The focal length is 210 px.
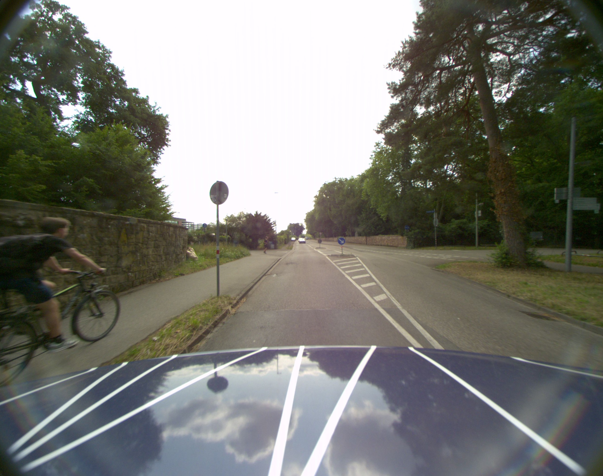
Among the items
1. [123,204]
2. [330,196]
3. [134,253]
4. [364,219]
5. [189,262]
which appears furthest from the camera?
[330,196]

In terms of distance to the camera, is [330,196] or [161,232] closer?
[161,232]

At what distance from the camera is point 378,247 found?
33.0m

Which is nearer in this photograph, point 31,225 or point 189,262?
point 31,225

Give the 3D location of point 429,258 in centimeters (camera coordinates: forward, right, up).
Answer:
(1685, 1007, -146)

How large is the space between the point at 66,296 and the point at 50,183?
14.2 metres

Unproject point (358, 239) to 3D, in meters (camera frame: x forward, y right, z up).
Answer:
(45.92, 12.04, 0.11)

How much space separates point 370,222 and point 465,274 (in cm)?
2930

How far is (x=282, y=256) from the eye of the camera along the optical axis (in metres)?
18.5

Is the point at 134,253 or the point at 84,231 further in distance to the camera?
the point at 134,253

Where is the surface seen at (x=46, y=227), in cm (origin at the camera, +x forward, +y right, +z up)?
(383, -464, 23)

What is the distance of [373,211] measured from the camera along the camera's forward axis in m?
38.5

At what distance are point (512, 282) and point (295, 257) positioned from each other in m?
12.8

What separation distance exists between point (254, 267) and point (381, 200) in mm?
33508

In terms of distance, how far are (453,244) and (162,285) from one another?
92.4ft

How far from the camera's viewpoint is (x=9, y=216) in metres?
3.32

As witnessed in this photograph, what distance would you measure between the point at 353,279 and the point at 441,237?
70.0ft

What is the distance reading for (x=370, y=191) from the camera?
32.8 meters

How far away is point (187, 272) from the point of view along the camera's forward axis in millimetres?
9215

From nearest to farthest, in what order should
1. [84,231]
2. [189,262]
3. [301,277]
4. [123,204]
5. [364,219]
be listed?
[84,231]
[301,277]
[189,262]
[123,204]
[364,219]

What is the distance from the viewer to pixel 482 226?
2380 centimetres

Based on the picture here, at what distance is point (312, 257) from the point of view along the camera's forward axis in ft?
57.1

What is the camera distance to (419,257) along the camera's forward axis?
17687 millimetres
